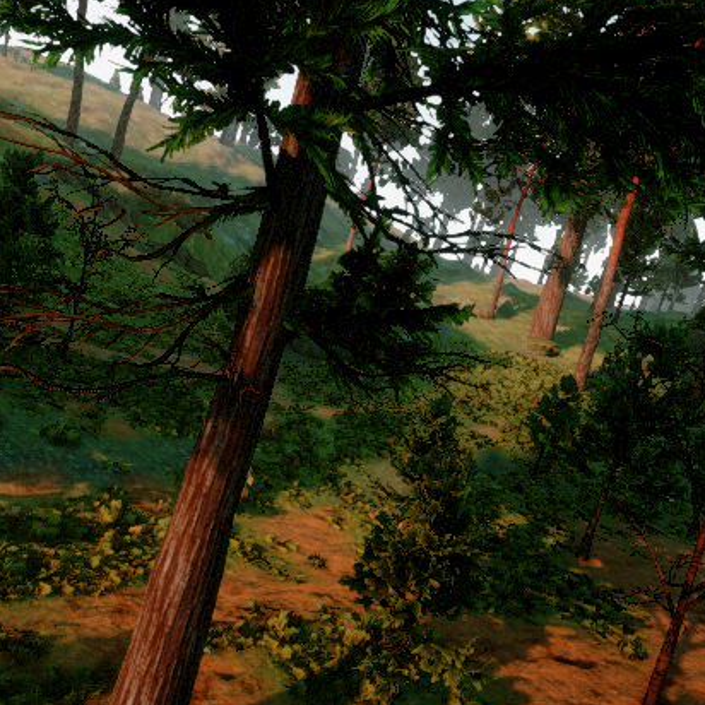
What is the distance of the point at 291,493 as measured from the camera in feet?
47.7

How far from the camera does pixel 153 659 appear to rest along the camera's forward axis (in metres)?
4.59

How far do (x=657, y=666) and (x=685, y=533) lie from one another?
10246 mm

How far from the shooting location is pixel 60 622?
24.3 ft

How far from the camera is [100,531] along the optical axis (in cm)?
1050

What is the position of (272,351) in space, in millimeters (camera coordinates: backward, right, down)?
(-4914, -689, 23)

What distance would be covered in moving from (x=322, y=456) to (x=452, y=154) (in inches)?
502

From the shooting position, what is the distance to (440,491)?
21.2 feet

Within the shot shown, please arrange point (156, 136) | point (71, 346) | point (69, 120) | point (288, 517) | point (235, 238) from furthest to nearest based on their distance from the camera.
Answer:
point (156, 136), point (235, 238), point (69, 120), point (71, 346), point (288, 517)

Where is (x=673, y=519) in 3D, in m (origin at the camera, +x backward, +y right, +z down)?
(-16.99, 10.62, 5.54)

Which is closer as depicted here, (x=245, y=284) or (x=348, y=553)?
(x=245, y=284)

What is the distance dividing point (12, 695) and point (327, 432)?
1343 centimetres

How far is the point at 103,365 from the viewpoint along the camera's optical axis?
62.6ft

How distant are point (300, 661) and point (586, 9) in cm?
789

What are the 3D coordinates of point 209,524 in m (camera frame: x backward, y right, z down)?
(-4.75, -1.25, 1.54)

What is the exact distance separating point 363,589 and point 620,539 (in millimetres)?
11353

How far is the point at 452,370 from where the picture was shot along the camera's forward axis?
30.1 m

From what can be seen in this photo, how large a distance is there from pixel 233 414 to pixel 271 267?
1302mm

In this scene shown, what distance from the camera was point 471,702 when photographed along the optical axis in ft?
23.7

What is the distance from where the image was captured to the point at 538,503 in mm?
16043

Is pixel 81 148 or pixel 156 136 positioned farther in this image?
pixel 156 136

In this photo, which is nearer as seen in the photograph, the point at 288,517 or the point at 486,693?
the point at 486,693

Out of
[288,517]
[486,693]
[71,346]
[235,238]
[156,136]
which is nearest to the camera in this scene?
[486,693]
